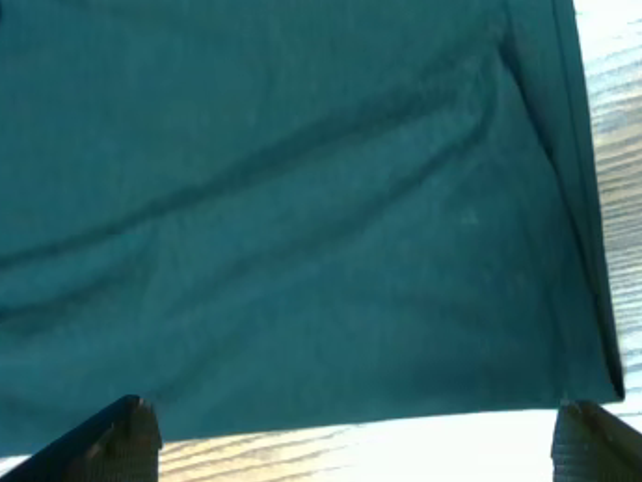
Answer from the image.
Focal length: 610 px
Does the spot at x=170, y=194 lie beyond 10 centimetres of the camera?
yes
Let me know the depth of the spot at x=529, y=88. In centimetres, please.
approximately 23.5 centimetres
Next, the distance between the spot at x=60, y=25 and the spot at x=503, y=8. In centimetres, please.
approximately 21.7 centimetres
